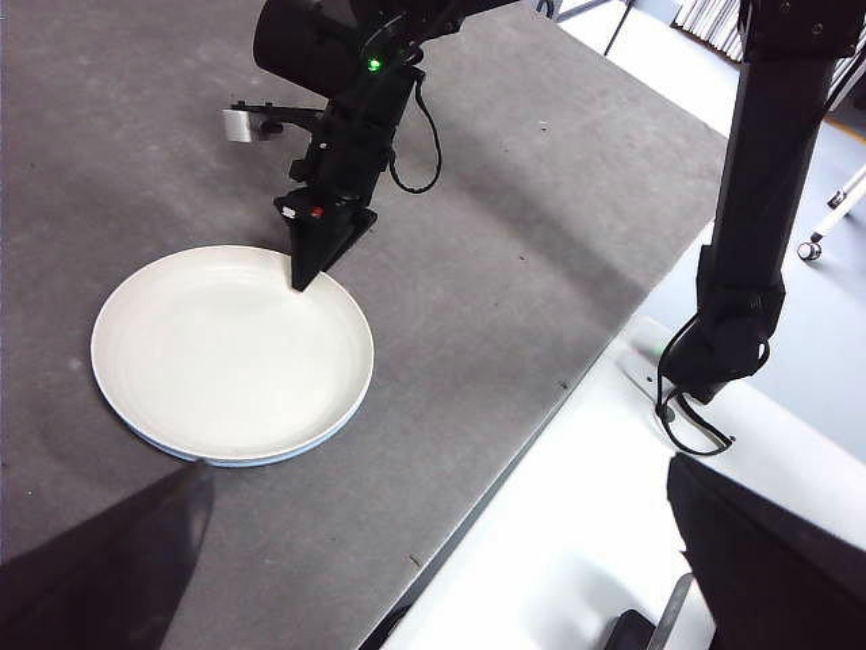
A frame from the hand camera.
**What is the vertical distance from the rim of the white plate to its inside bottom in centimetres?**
1.6

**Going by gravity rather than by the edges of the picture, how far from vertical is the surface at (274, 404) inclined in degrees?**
89

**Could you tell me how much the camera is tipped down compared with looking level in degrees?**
50

